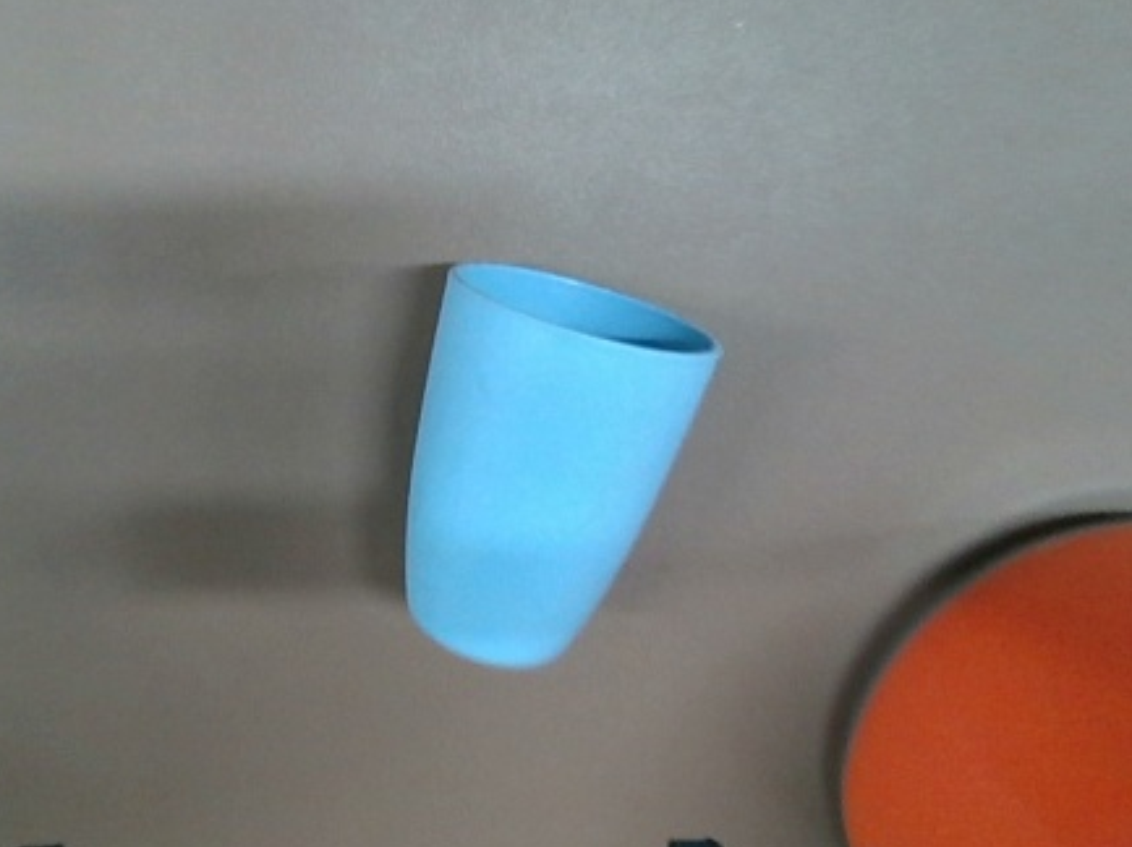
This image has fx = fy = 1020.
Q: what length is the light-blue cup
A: approx. 4.7 inches
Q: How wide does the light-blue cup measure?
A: approx. 2.7 inches
